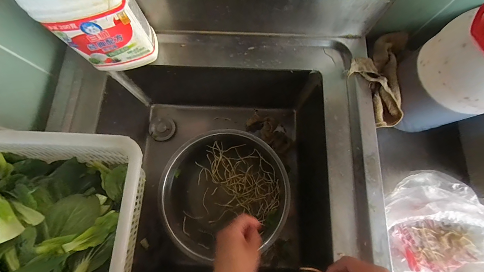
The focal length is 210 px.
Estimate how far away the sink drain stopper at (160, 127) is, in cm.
68.9
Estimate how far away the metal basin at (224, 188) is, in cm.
59.4
